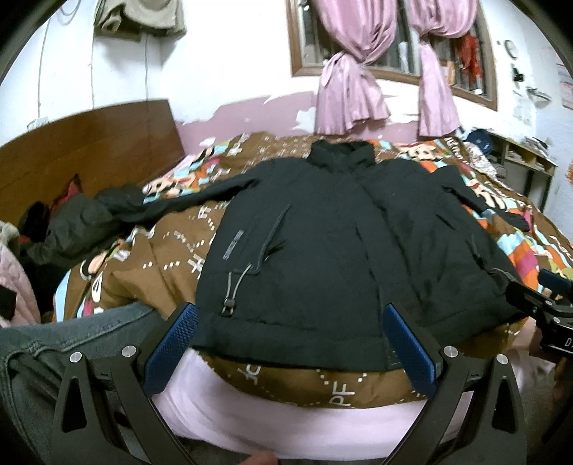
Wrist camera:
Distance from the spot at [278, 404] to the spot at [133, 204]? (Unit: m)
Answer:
Roughly 0.512 m.
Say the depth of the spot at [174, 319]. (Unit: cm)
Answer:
Roughly 8.9 cm.
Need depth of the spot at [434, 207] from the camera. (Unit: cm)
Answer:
Roughly 37.5 cm.
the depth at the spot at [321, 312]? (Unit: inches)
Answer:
Roughly 8.1 in.
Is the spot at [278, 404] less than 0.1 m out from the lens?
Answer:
No.
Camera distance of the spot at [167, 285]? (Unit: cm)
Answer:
Roughly 23.0 cm.
